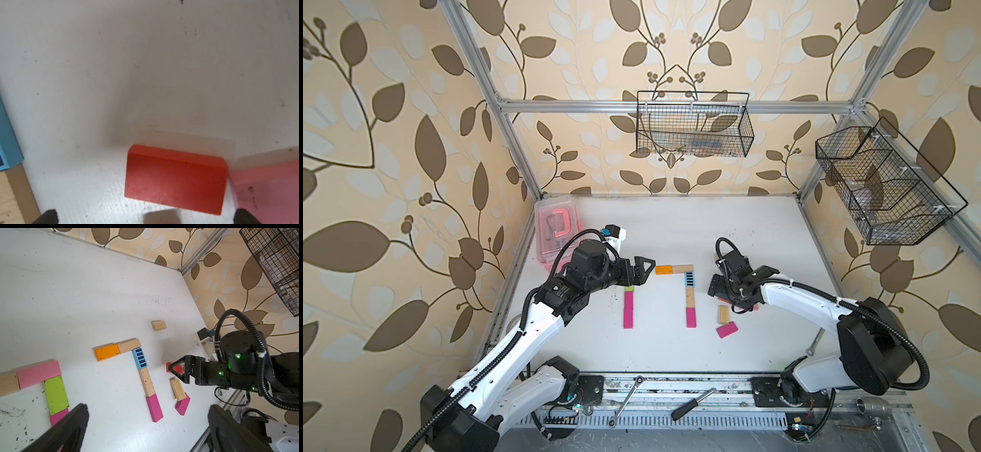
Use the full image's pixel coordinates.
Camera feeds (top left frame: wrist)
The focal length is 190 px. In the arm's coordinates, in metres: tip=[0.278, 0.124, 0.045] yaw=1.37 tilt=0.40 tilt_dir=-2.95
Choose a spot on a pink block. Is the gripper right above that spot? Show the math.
Pink block: at (296, 192)
Spot straight below the gripper: (149, 195)
Error right in the image ≈ 0.084 m
Error up in the image ≈ 0.009 m
Image right, in the arm's axes = (cos(yaw), sin(yaw)) = (cos(1.37), sin(1.37)) = (0.199, 0.980)
Image up, in the arm's axes = (-sin(yaw), cos(yaw)) = (-0.980, 0.199)
Move = error right × image right + error up × image up = 0.084 × (0.199, 0.980) + 0.009 × (-0.980, 0.199) = (0.008, 0.084) m
Goal = tip + move = (0.278, 0.124) + (0.008, 0.084) = (0.286, 0.208) m
Distance to move = √(0.008² + 0.084²) = 0.084 m
Lined up (within 0.02 m)? 0.084 ≥ 0.02, so no
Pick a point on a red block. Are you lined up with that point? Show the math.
Red block: at (176, 180)
Spot straight below the gripper: (149, 195)
Error right in the image ≈ 0.017 m
Error up in the image ≈ 0.011 m
Image right, in the arm's axes = (cos(yaw), sin(yaw)) = (cos(1.37), sin(1.37)) = (0.199, 0.980)
Image up, in the arm's axes = (-sin(yaw), cos(yaw)) = (-0.980, 0.199)
Move = error right × image right + error up × image up = 0.017 × (0.199, 0.980) + 0.011 × (-0.980, 0.199) = (-0.007, 0.019) m
Goal = tip + move = (0.278, 0.124) + (-0.007, 0.019) = (0.271, 0.143) m
Distance to move = √((-0.007)² + 0.019²) = 0.02025 m
Lined up (within 0.02 m)? 0.02025 ≥ 0.02, so no
